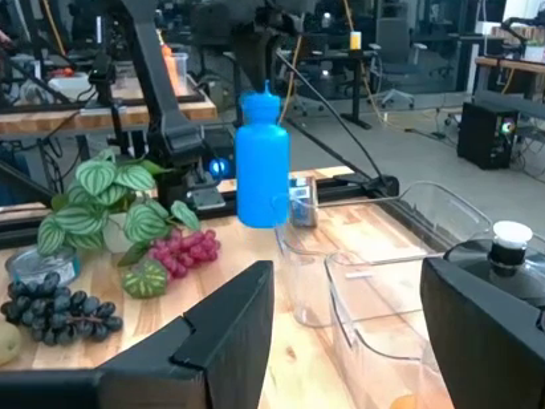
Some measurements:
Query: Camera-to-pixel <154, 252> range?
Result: 0.58 m
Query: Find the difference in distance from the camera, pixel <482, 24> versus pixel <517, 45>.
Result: 0.50 m
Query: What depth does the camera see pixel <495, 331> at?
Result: 0.07 m
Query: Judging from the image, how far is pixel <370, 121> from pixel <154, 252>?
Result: 4.79 m
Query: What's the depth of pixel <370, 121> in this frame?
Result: 5.06 m
